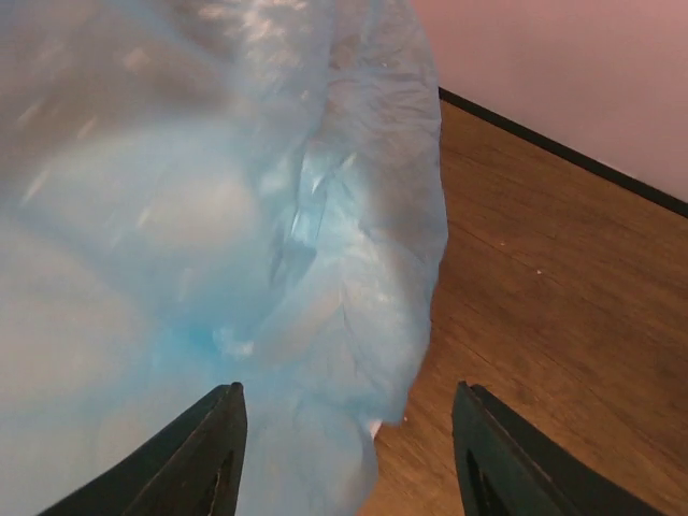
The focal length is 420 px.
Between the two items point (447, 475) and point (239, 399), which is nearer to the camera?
point (239, 399)

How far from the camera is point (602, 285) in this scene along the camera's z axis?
466 millimetres

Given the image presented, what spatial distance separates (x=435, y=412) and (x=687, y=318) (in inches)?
11.43

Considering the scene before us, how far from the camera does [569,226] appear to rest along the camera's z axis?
0.502m

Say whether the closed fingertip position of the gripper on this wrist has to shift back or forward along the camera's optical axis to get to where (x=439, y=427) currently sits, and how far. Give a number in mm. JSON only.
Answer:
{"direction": "forward", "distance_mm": 317}

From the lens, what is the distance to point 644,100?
468 millimetres

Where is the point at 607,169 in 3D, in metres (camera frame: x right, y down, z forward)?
(0.354, -0.118, 0.552)

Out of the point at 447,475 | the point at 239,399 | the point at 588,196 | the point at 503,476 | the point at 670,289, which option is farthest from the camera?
the point at 588,196

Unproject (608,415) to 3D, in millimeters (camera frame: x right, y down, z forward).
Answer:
(262, 154, 407)

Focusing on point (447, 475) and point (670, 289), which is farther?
point (670, 289)

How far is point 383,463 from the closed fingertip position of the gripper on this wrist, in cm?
34.9

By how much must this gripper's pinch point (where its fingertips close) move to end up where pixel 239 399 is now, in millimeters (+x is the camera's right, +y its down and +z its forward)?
(-25, -2, -1)

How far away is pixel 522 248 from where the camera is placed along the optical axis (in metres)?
0.493

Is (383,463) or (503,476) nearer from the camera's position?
(503,476)

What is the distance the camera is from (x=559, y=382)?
0.423 metres

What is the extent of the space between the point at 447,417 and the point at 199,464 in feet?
1.278

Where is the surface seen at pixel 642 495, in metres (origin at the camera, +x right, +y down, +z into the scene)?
(0.272, 0.214, 0.376)

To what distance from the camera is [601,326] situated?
0.446m

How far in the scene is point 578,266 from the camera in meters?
0.479

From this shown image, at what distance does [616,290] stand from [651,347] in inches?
2.63

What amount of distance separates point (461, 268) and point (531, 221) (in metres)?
0.109

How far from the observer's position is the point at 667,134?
1.577 feet

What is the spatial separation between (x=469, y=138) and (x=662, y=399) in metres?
0.373

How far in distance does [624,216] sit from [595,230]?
43 mm

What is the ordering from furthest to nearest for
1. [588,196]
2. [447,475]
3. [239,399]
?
1. [588,196]
2. [447,475]
3. [239,399]

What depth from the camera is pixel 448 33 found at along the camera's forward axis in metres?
0.564

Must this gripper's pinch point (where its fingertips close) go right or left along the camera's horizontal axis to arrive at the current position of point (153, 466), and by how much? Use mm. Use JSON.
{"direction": "left", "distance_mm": 28}
